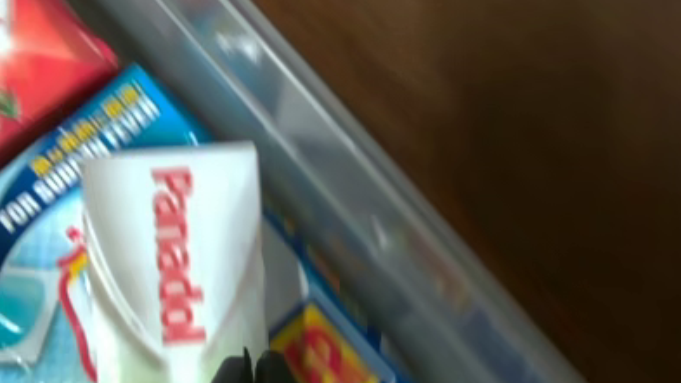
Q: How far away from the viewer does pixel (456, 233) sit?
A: 23.5 cm.
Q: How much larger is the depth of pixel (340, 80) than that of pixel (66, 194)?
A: 6.8 cm.
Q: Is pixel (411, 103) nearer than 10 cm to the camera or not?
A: No.
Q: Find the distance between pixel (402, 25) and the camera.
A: 24.1 cm.
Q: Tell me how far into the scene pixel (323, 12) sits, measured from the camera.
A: 23.2 cm.
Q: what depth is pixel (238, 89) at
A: 21.8 cm.
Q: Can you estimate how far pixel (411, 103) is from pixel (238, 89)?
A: 7.1 cm.
